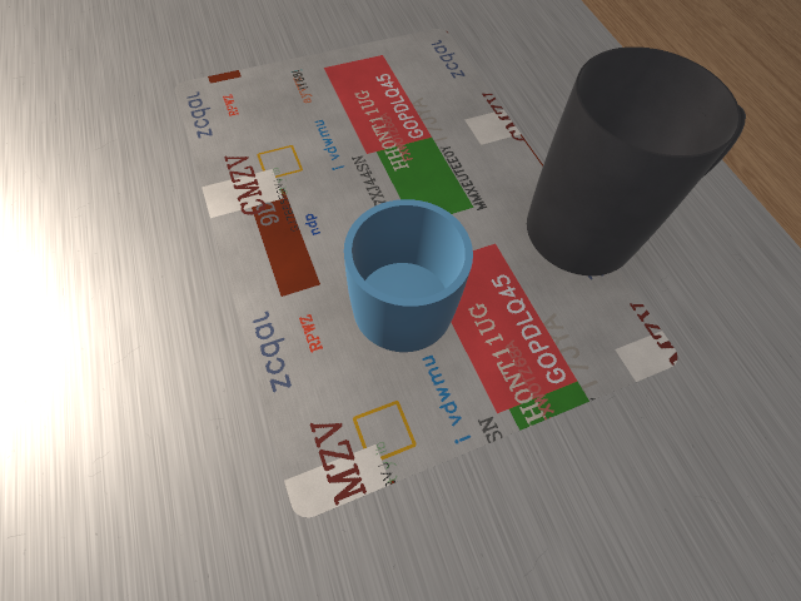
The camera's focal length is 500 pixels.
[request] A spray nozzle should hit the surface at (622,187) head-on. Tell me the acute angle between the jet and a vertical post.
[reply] 89°
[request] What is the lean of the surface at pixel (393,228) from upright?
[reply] 1°
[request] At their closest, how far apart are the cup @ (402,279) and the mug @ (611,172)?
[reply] 73 mm
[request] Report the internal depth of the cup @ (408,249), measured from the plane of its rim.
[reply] 61 mm
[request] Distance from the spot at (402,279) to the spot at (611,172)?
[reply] 149 mm
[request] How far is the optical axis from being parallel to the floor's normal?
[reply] 29°
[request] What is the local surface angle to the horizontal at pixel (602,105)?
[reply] 89°
